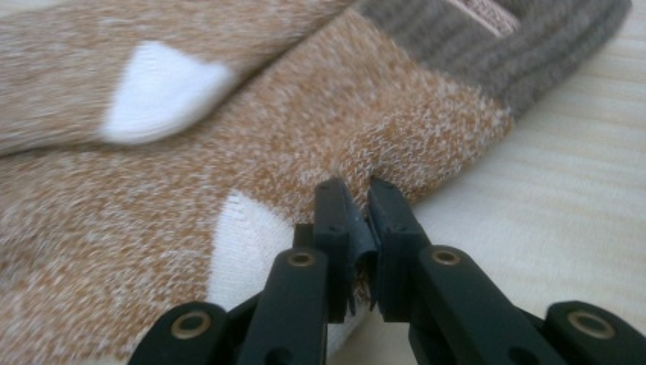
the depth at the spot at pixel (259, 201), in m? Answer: 0.101m
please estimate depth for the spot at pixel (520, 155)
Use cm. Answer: 11.0cm
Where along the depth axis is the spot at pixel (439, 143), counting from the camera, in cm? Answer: 9.5cm
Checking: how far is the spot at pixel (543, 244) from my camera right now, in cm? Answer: 11.4cm
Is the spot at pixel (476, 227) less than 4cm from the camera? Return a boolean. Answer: False
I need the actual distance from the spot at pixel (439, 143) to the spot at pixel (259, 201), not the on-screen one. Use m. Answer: 0.056m
